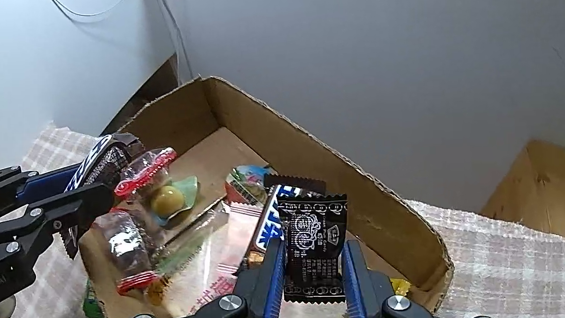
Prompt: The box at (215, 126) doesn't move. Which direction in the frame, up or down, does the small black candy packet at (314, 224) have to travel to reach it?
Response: up

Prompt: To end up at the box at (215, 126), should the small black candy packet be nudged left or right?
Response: left

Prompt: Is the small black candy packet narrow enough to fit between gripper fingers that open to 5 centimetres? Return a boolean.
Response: true

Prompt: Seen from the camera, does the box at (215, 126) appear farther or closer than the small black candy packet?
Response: farther

